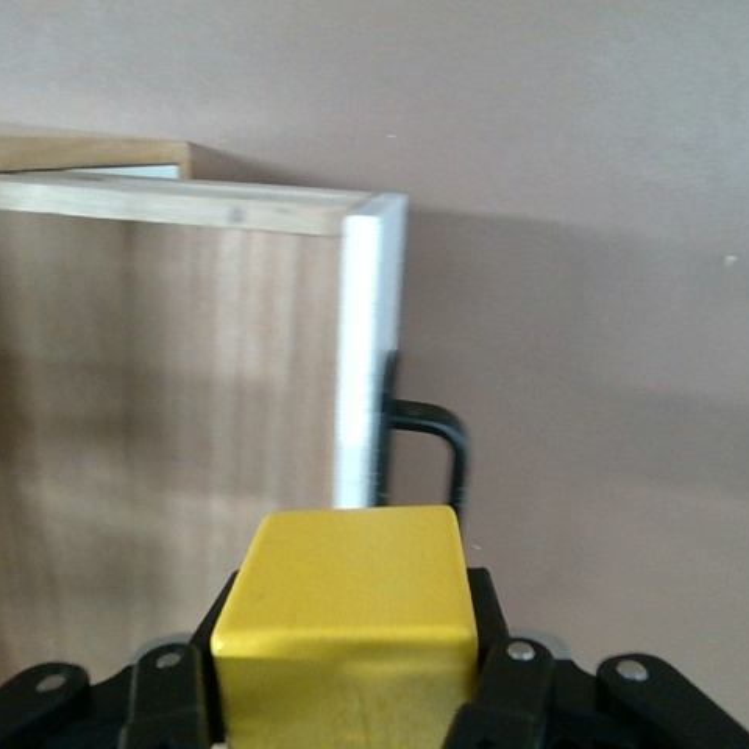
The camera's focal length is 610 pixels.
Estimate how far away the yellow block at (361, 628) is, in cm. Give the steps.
Physical size ≈ 5.0 cm
Edges: (216, 628), (475, 628)
Apparent size = 475 - 216 = 259 px
Distance from the camera = focal length · physical size / apparent size = 610 · 5.0 / 259 = 11.8 cm
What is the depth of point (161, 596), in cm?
30.9
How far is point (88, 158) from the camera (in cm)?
25.1
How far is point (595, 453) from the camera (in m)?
0.383
